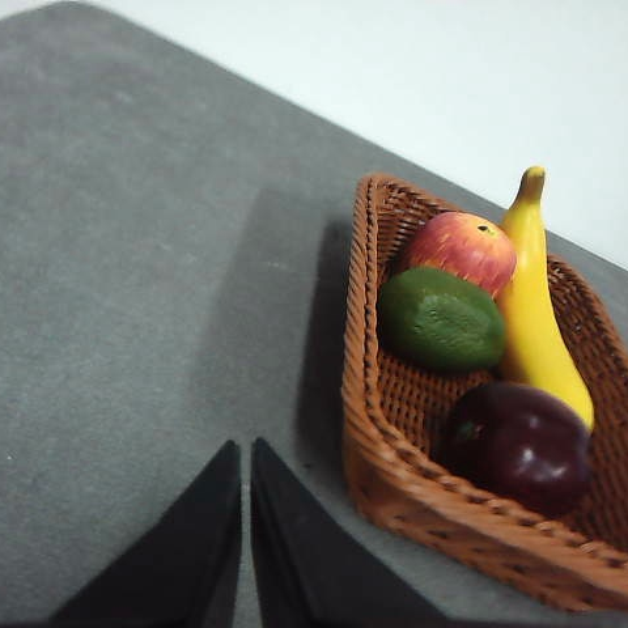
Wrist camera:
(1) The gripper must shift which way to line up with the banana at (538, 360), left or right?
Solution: right
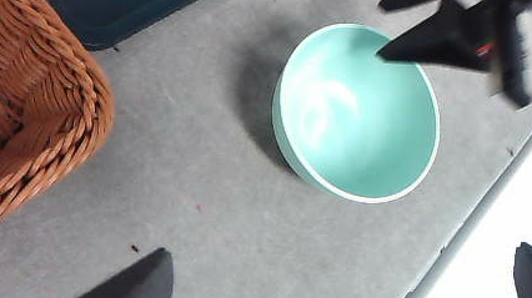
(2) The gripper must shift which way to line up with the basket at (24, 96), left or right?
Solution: left
